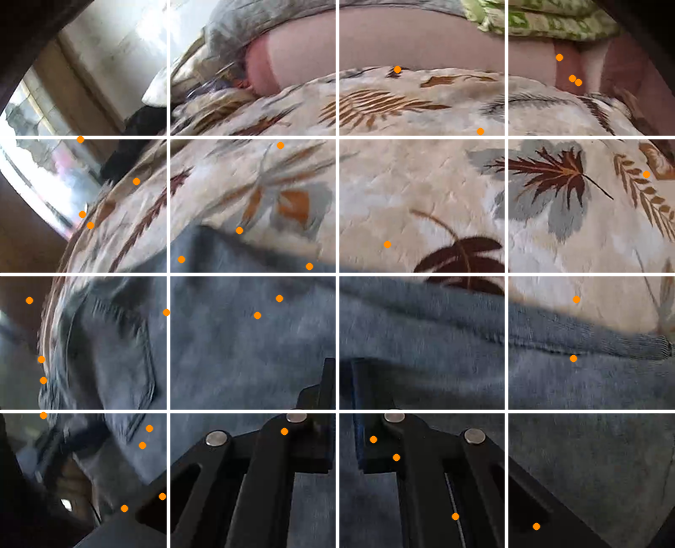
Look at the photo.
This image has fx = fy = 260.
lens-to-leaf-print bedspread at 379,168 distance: 19.5 cm
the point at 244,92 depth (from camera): 45.8 cm
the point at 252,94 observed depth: 46.4 cm
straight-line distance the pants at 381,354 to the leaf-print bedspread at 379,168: 15.5 cm
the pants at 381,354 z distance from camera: 11.8 cm
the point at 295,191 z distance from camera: 20.8 cm
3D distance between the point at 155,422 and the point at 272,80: 66.4 cm
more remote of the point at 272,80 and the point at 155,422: The point at 272,80
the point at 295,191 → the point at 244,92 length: 52.5 cm
